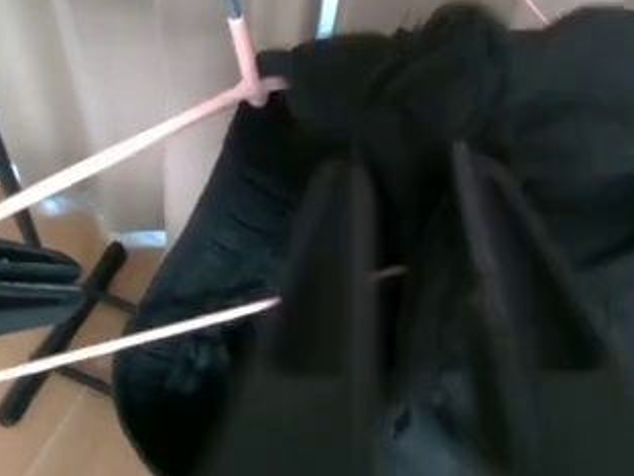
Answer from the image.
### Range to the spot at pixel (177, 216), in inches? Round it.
49 in

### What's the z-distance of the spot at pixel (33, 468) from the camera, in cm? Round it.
121 cm

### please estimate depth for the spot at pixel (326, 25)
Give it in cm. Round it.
74 cm

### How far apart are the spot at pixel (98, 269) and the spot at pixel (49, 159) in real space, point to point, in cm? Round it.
26 cm

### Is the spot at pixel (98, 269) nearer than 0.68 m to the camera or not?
Nope

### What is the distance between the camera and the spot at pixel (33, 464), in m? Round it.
1.21 m

